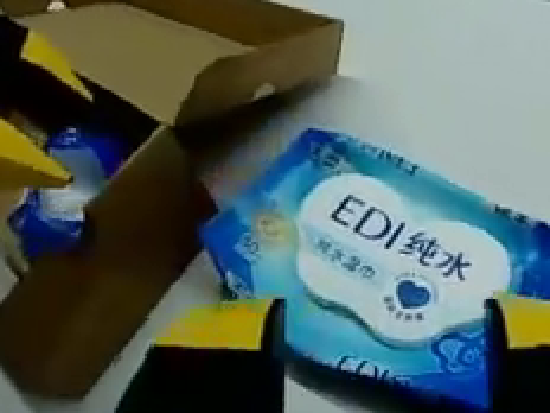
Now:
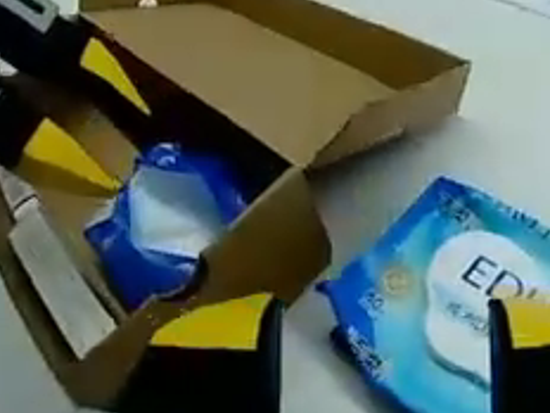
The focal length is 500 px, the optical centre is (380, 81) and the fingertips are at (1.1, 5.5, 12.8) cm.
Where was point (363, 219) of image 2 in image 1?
[240, 173]
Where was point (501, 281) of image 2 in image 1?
[368, 218]
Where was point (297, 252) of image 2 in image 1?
[180, 209]
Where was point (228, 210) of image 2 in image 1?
[118, 177]
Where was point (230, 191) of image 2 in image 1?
[119, 160]
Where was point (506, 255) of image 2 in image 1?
[374, 193]
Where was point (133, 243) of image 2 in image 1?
[41, 217]
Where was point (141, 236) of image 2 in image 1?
[47, 209]
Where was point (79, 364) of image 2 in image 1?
out of view
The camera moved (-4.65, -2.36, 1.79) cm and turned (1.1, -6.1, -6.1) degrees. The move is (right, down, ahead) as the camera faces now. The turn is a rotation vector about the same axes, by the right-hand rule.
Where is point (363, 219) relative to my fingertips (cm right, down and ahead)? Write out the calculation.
Match in image 1: (240, 173)
Lens distortion: too large to triangulate
Depth by eye ≈ 30.4 cm
Right of the camera ≈ -1.1 cm
Down from the camera ≈ 8.6 cm
From the fingertips = (right, down, depth) - fingertips = (-1.1, 8.6, 30.4) - (1.1, 5.5, 12.8) = (-2.2, 3.1, 17.6) cm
Between the fingers? no
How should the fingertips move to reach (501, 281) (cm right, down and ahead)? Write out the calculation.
Match in image 1: (368, 218)
Lens distortion: too large to triangulate
Depth by eye ≈ 22.6 cm
Right of the camera ≈ 5.9 cm
Down from the camera ≈ 9.8 cm
From the fingertips = (right, down, depth) - fingertips = (5.9, 9.8, 22.6) - (1.1, 5.5, 12.8) = (4.8, 4.3, 9.8) cm
Between the fingers? no
